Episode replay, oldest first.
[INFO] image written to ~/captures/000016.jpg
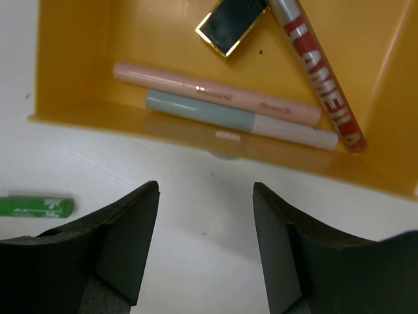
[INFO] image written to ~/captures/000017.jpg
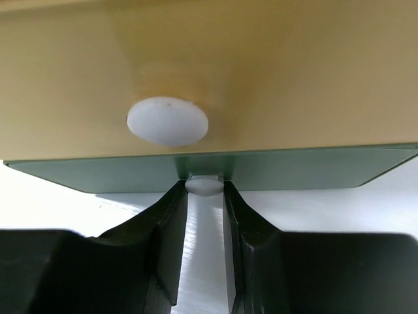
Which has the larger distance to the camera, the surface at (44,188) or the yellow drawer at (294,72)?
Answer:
surface at (44,188)
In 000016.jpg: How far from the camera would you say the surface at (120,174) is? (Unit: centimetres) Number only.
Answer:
24.7
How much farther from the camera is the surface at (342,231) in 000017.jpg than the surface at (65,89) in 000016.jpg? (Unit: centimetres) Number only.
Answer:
2.4
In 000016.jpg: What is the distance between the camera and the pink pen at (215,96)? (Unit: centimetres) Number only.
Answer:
15.8
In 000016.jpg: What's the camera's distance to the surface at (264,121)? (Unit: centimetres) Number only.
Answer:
16.0
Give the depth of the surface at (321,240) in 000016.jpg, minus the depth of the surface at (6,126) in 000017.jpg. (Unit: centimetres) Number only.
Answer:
-2.3
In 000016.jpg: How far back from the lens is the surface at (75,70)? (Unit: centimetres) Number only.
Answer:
13.8
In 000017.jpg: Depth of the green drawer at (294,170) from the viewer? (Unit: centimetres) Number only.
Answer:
12.5
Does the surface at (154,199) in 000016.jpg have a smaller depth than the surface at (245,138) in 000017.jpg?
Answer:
no
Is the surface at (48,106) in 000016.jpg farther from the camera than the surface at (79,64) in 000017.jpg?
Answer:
yes
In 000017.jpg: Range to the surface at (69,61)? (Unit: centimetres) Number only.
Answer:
6.1
